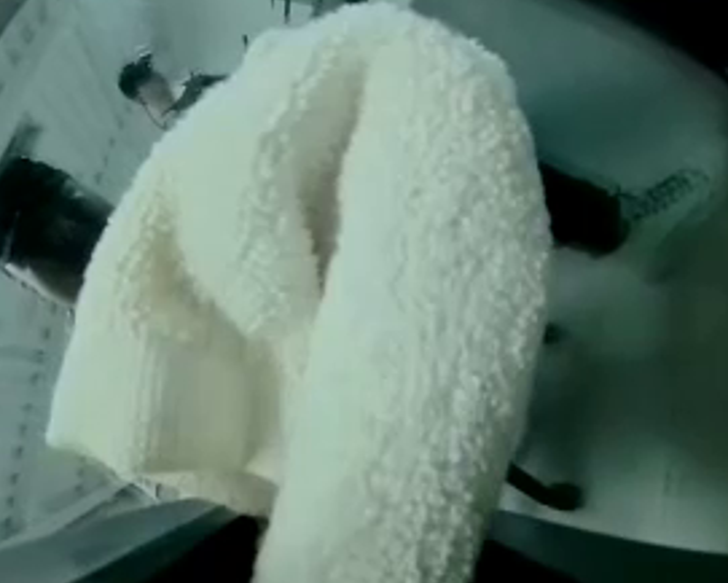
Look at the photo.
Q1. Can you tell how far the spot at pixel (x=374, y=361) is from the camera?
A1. 6.8 centimetres

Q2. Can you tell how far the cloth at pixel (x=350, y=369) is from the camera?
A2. 6.8 centimetres

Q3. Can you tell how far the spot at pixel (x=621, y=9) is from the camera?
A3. 41.0 centimetres

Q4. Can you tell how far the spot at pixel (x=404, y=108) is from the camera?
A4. 7.6 centimetres

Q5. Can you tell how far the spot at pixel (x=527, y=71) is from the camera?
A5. 53.5 centimetres

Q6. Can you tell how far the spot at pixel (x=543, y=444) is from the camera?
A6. 83.0 centimetres

